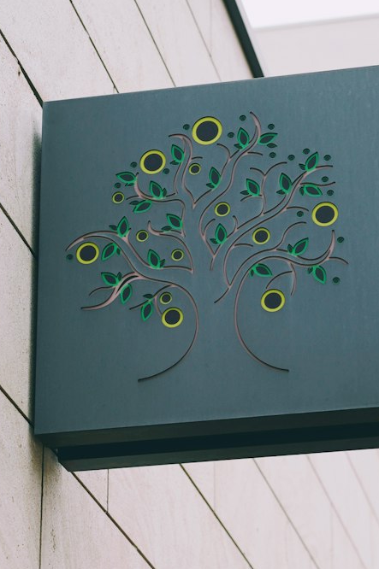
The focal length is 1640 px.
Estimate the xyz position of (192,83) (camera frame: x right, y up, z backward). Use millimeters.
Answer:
(12, 672, -5564)

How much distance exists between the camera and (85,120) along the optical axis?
3.95 metres

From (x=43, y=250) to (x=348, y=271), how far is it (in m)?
0.70

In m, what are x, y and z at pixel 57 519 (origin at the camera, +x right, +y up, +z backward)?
(-0.29, -0.52, -3.65)

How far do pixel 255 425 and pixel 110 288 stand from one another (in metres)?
0.47

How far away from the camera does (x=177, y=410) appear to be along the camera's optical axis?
3.59 meters

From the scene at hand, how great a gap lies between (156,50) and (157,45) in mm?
19

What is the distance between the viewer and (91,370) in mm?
3629

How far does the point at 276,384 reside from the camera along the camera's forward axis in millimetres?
3548

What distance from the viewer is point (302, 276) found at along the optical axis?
3.67m

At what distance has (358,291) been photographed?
3613 mm

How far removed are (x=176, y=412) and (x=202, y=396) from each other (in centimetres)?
7

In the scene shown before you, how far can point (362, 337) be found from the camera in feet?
11.6

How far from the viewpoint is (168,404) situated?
3.59 m

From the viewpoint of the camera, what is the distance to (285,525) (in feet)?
20.8

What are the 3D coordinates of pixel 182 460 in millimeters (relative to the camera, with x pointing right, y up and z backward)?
(-16, -403, -3734)

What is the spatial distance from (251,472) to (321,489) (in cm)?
143

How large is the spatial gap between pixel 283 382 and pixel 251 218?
42 cm
